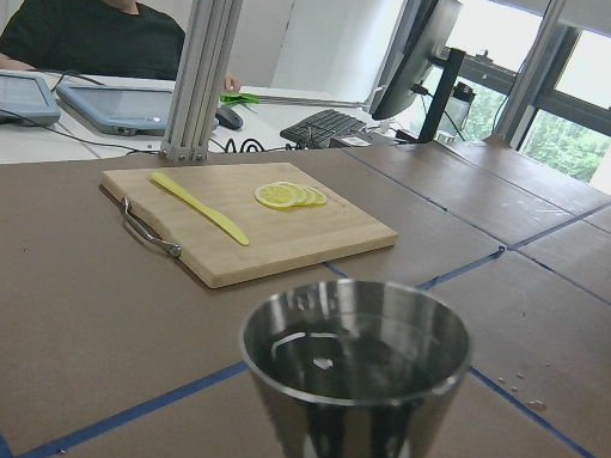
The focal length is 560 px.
the spot at x=517, y=225 vs the spot at x=352, y=453 nearer:
the spot at x=352, y=453
camera depth of the spot at x=358, y=177:
39.7 in
camera depth of the spot at x=28, y=428:
14.2 in
3D dist the spot at x=517, y=225 to the spot at x=28, y=428:
35.6 in
